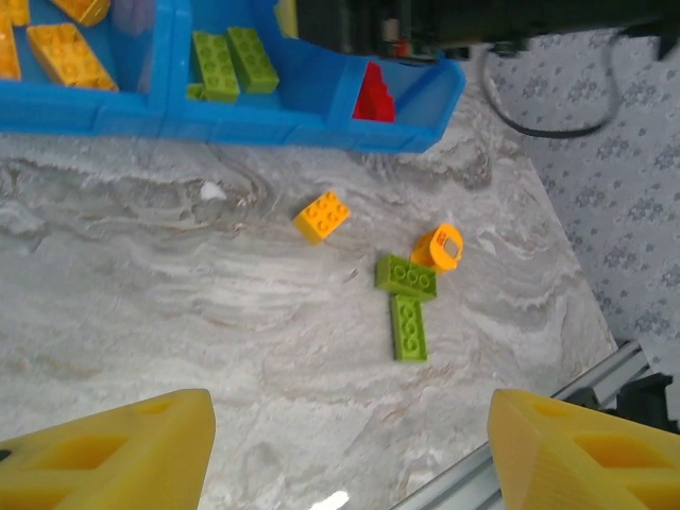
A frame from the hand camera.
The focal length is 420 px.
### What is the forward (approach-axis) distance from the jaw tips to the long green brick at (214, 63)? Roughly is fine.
34 cm

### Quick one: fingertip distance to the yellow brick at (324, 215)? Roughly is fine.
30 cm

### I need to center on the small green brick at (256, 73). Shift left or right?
Left

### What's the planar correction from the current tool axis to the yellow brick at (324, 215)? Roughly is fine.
2 cm to the left, 6 cm down

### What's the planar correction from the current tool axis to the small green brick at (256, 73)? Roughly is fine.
9 cm to the left, 6 cm up

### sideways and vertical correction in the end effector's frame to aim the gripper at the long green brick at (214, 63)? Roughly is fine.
12 cm to the left, 7 cm up

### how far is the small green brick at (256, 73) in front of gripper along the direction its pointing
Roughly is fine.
37 cm

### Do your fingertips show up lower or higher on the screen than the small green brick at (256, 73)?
Lower

